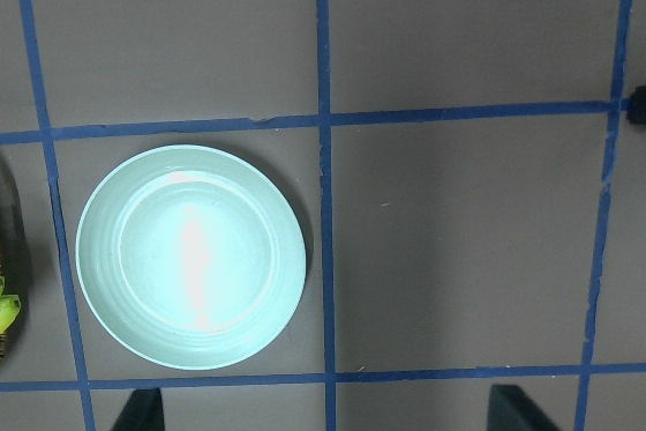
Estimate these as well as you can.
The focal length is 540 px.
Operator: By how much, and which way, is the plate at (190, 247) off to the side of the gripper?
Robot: Around 10.3 centimeters to the left.
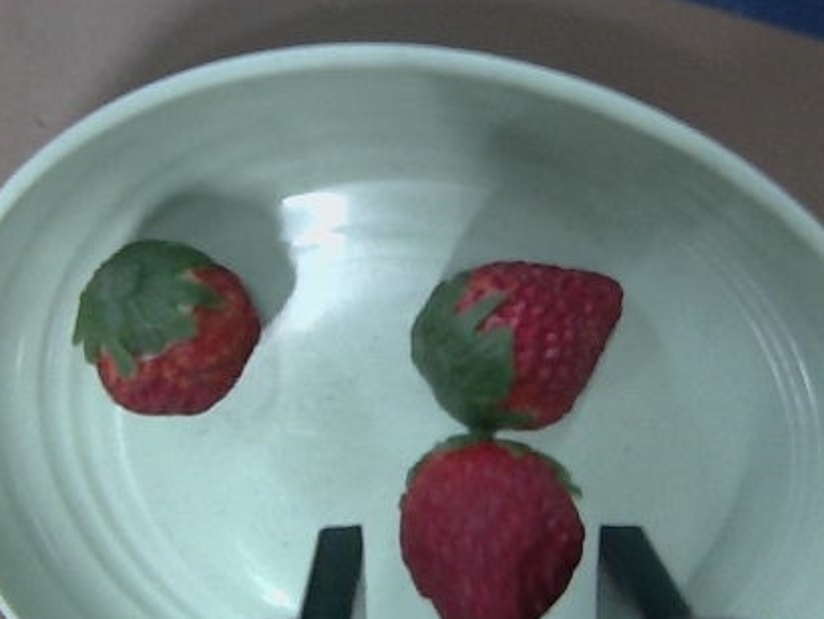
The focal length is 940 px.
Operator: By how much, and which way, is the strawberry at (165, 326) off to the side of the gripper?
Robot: Around 5.5 centimeters to the left.
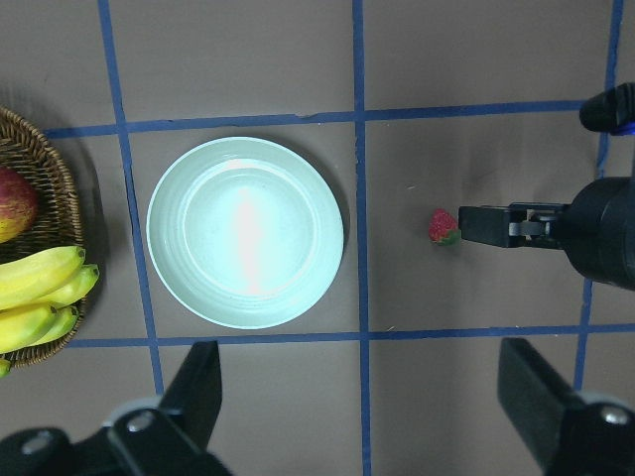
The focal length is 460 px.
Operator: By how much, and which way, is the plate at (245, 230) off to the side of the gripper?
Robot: Around 10.1 centimeters to the left.
